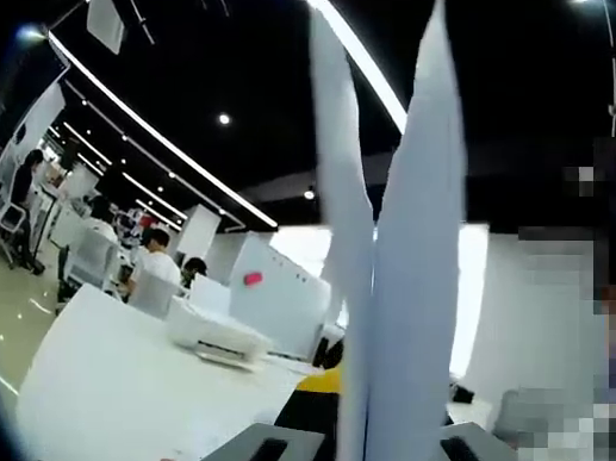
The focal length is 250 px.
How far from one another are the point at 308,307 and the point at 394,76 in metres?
2.067

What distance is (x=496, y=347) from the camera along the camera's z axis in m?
1.773

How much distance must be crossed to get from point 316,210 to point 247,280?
324.8 centimetres

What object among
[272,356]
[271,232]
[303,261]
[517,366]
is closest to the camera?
[272,356]

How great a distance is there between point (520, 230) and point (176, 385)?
3324 millimetres

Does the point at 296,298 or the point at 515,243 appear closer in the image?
the point at 296,298

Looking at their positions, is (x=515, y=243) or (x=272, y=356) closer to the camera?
(x=272, y=356)

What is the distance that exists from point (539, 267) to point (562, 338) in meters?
0.865

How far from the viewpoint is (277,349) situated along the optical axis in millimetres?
1487

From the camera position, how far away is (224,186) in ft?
14.188

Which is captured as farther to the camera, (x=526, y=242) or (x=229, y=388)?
(x=526, y=242)

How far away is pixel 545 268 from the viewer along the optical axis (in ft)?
5.772

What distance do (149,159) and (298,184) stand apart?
389.8 cm

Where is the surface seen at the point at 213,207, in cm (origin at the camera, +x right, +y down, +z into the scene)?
(-237.1, -58.5, 597.9)

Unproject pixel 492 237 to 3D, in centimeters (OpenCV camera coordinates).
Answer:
(217.8, 4.8, 241.1)

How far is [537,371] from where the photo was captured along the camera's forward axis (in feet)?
4.290

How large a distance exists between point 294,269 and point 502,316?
7.048 feet

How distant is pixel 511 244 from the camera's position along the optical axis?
219.5cm

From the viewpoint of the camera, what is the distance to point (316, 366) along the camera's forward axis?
1512 mm

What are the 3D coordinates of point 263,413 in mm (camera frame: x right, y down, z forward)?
(-132, 441, 493)

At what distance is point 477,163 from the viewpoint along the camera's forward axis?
2167mm

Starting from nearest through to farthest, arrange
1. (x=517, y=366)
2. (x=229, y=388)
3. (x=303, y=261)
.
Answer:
(x=229, y=388) → (x=517, y=366) → (x=303, y=261)

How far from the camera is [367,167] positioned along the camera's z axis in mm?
3025
